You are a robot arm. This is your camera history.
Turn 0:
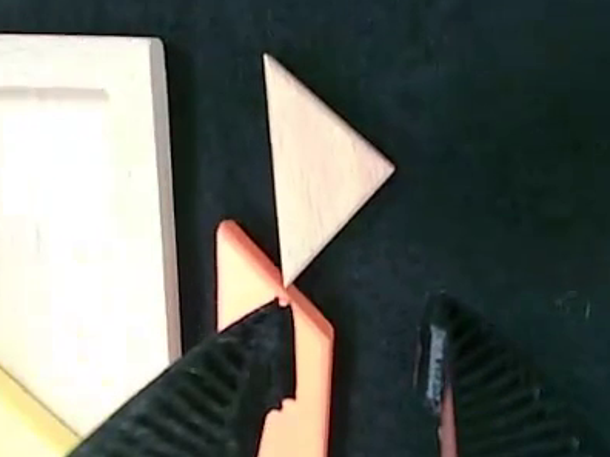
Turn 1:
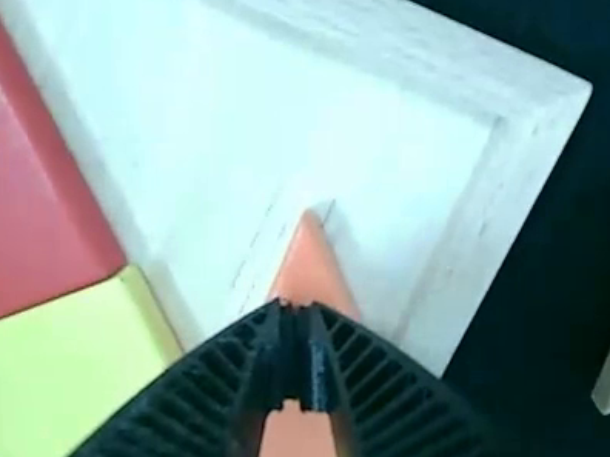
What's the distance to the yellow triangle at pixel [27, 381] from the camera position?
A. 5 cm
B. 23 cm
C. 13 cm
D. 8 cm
C
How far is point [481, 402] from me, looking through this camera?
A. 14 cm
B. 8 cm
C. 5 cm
A
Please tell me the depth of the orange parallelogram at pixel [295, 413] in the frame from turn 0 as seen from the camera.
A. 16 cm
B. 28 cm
A
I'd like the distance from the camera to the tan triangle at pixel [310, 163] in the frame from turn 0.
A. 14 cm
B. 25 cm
A
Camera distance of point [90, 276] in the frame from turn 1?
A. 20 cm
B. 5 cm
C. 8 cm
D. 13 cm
D
